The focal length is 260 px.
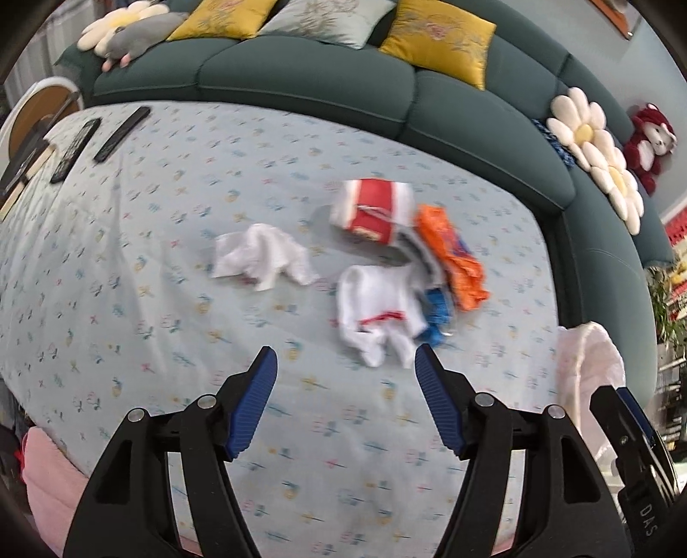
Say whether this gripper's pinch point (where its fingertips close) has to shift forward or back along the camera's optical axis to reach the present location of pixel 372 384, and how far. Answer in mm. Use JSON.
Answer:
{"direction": "forward", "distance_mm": 103}

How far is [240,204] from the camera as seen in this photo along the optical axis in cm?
28.5

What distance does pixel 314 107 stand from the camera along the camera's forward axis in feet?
2.154

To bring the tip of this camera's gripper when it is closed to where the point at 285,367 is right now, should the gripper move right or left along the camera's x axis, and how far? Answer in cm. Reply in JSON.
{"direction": "left", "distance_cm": 5.2}

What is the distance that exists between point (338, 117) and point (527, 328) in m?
0.717

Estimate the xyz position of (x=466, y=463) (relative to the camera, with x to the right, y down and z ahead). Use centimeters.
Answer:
(13.1, 19.9, 21.1)

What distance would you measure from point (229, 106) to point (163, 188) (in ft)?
0.679

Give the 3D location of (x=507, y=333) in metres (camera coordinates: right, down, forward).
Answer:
(0.208, 0.070, 0.287)

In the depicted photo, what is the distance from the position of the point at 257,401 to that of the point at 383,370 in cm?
17.2

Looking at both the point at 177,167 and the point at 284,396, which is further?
the point at 177,167

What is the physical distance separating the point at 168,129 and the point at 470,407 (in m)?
0.508

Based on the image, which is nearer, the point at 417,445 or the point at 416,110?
the point at 417,445

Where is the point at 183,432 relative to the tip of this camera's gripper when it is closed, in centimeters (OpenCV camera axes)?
(-4.8, 1.1, -7.2)

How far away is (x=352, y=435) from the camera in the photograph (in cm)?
21.0

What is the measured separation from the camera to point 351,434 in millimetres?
210

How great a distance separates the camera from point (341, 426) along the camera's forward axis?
0.693 ft

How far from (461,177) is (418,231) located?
21.4cm

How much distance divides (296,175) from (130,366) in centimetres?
29.6

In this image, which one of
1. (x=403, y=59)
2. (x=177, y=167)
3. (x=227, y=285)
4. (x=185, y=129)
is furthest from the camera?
(x=403, y=59)

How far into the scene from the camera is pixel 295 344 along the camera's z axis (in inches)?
9.28

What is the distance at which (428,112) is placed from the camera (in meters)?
0.633

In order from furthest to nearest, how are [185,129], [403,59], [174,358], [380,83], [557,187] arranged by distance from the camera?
[403,59] → [557,187] → [380,83] → [185,129] → [174,358]

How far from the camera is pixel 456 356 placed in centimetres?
26.2

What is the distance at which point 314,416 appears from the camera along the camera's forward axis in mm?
211

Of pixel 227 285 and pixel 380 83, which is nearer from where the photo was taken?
pixel 227 285

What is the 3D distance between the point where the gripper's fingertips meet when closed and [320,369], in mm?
113

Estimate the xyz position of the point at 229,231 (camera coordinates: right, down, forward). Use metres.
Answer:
(-0.126, -0.052, 0.268)
